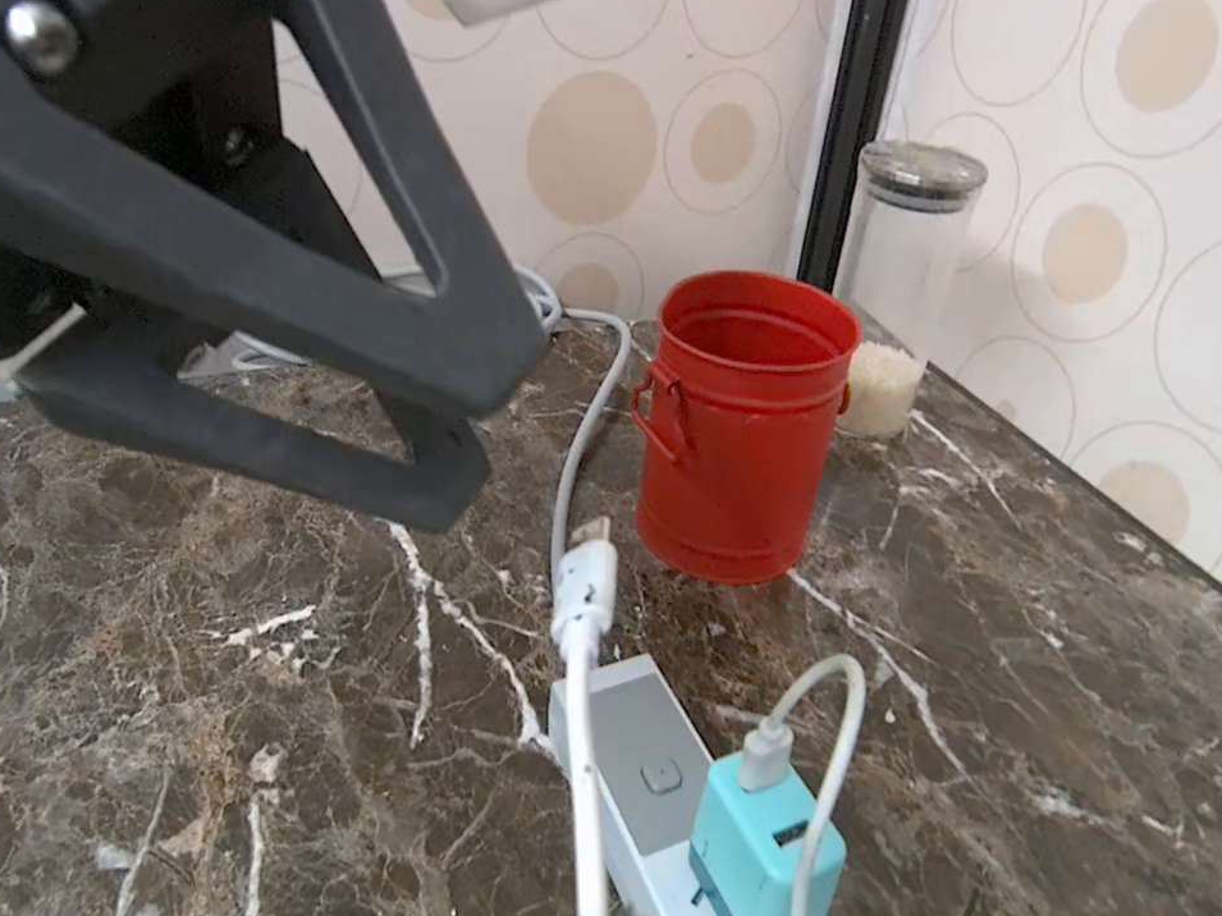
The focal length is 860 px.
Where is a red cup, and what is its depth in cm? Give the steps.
Position in the image: (742, 426)
Endpoints: (689, 576), (776, 276)
Size in pixels = √((776 − 689)² + (576 − 276)²) = 312 px
True size ≈ 14.9 cm
Distance = focal length × true size / size in pixels = 860 × 14.9 / 312 = 41.1 cm
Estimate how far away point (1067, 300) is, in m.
0.57
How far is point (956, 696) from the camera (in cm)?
38.3
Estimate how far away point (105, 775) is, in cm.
32.2
